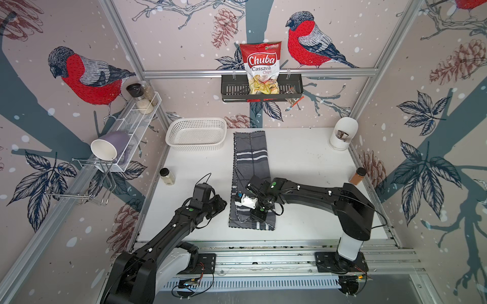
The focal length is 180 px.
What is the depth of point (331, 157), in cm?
110.6
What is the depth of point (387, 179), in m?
0.92
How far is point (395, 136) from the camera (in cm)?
87.8
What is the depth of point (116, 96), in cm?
80.2
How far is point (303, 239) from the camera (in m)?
0.83
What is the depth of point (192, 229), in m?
0.61
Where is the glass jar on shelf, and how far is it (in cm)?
(148, 92), 86.2 cm
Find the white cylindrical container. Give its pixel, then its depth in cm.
(346, 128), 107.9 cm
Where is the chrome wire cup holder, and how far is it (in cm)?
(92, 181), 67.6 cm
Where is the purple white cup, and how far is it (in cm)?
(110, 147), 61.9 cm
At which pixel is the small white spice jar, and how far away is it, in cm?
(167, 176), 93.1 cm
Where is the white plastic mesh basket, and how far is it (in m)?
(195, 134), 1.226 m
